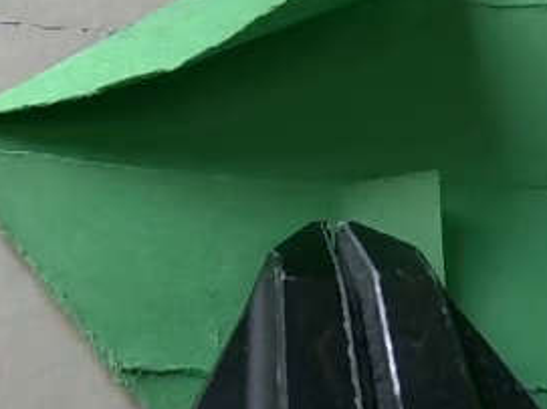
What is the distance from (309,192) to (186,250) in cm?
1.8

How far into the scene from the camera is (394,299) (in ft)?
0.237

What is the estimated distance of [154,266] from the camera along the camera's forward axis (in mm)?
102

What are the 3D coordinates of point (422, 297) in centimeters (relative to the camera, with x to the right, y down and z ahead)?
(1.4, 0.9, 7.4)

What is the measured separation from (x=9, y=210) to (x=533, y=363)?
70 mm

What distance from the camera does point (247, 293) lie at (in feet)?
0.322

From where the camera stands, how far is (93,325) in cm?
9.9

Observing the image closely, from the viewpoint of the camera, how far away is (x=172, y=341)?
0.097 meters

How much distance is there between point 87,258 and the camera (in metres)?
0.103

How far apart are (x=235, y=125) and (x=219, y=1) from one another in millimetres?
23

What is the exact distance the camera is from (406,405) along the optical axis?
0.062 meters

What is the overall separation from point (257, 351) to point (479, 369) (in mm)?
19

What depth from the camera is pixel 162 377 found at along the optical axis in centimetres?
9.6

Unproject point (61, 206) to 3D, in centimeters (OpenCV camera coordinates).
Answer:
(-2.9, 0.0, 10.7)

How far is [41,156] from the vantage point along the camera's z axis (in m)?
0.112

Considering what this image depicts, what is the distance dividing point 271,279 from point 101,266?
3.1 cm

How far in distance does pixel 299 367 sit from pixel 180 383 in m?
0.034

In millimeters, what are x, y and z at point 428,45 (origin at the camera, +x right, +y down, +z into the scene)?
(24, -24, 122)
